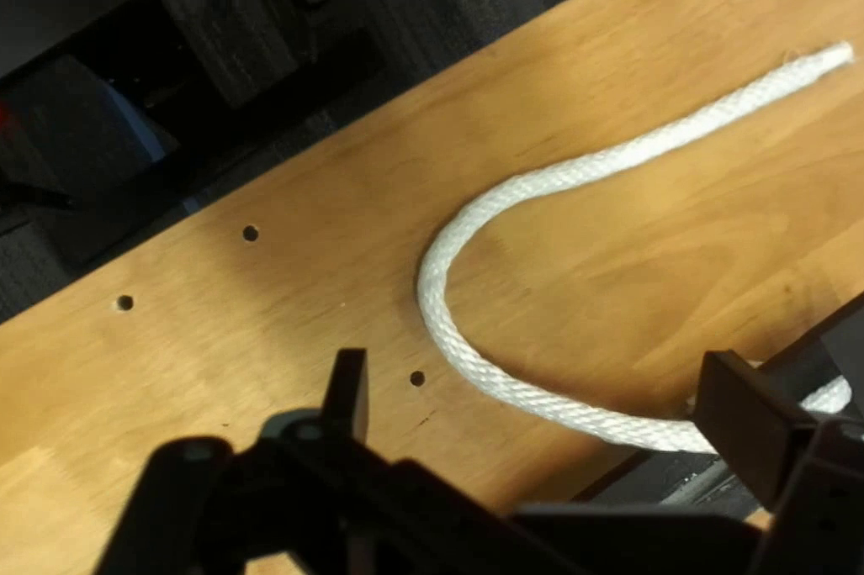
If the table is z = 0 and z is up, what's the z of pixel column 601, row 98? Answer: 0.0 centimeters
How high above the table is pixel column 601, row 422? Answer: 4.1 centimeters
